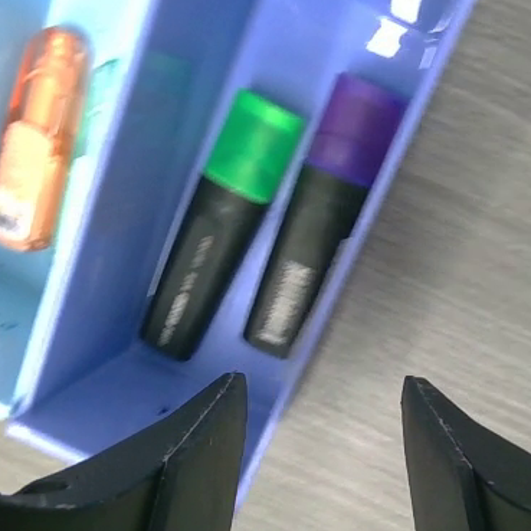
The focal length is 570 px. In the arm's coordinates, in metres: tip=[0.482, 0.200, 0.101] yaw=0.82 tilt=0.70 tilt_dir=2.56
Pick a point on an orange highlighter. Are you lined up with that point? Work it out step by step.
Orange highlighter: pixel (39, 137)
Going straight down, the gripper lands at: (351, 325)
Gap right in the image ≈ -0.116 m
Gap up in the image ≈ 0.072 m
Image right, in the arm's axes = (cos(yaw), sin(yaw)) = (cos(0.82), sin(0.82)) = (0.682, 0.731)
Image up, in the arm's axes = (-sin(yaw), cos(yaw)) = (-0.731, 0.682)
Move = gap right × image right + gap up × image up = -0.116 × (0.682, 0.731) + 0.072 × (-0.731, 0.682) = (-0.132, -0.036) m
New position = tip + move = (0.482, 0.200) + (-0.132, -0.036) = (0.350, 0.164) m
Length of the move = √((-0.132)² + (-0.036)²) = 0.137 m
Lined up (within 0.02 m)? 0.137 ≥ 0.02, so no
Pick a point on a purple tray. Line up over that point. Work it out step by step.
Purple tray: pixel (100, 390)
Going straight down, the gripper lands at: (351, 325)
Gap right in the image ≈ -0.084 m
Gap up in the image ≈ -0.018 m
Image right, in the arm's axes = (cos(yaw), sin(yaw)) = (cos(0.82), sin(0.82)) = (0.682, 0.731)
Image up, in the arm's axes = (-sin(yaw), cos(yaw)) = (-0.731, 0.682)
Move = gap right × image right + gap up × image up = -0.084 × (0.682, 0.731) + (-0.018) × (-0.731, 0.682) = (-0.044, -0.074) m
New position = tip + move = (0.482, 0.200) + (-0.044, -0.074) = (0.438, 0.126) m
Length of the move = √((-0.044)² + (-0.074)²) = 0.086 m
Lined up to begin with (within 0.02 m)? 0.086 ≥ 0.02, so no
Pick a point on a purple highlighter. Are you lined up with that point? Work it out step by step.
Purple highlighter: pixel (323, 210)
Going straight down, the gripper lands at: (351, 325)
Gap right in the image ≈ -0.008 m
Gap up in the image ≈ 0.046 m
Image right, in the arm's axes = (cos(yaw), sin(yaw)) = (cos(0.82), sin(0.82)) = (0.682, 0.731)
Image up, in the arm's axes = (-sin(yaw), cos(yaw)) = (-0.731, 0.682)
Move = gap right × image right + gap up × image up = -0.008 × (0.682, 0.731) + 0.046 × (-0.731, 0.682) = (-0.039, 0.026) m
New position = tip + move = (0.482, 0.200) + (-0.039, 0.026) = (0.443, 0.226) m
Length of the move = √((-0.039)² + 0.026²) = 0.047 m
Lined up (within 0.02 m)? 0.047 ≥ 0.02, so no
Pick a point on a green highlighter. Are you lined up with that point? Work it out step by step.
Green highlighter: pixel (222, 225)
Going straight down, the gripper lands at: (351, 325)
Gap right in the image ≈ -0.045 m
Gap up in the image ≈ 0.040 m
Image right, in the arm's axes = (cos(yaw), sin(yaw)) = (cos(0.82), sin(0.82)) = (0.682, 0.731)
Image up, in the arm's axes = (-sin(yaw), cos(yaw)) = (-0.731, 0.682)
Move = gap right × image right + gap up × image up = -0.045 × (0.682, 0.731) + 0.040 × (-0.731, 0.682) = (-0.060, -0.006) m
New position = tip + move = (0.482, 0.200) + (-0.060, -0.006) = (0.422, 0.194) m
Length of the move = √((-0.060)² + (-0.006)²) = 0.060 m
Lined up (within 0.02 m)? 0.060 ≥ 0.02, so no
